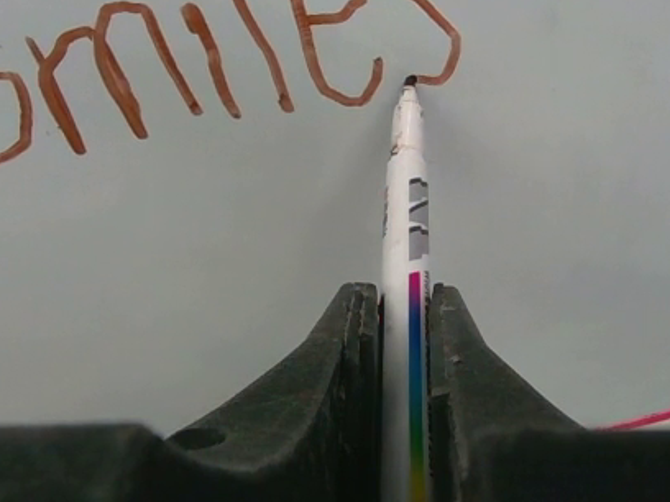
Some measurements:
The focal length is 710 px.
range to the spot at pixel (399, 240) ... 151 mm
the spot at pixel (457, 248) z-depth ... 230 mm
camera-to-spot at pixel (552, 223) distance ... 226 mm
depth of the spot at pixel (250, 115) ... 197 mm
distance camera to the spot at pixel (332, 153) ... 206 mm
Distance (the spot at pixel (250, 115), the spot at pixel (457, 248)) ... 80 mm
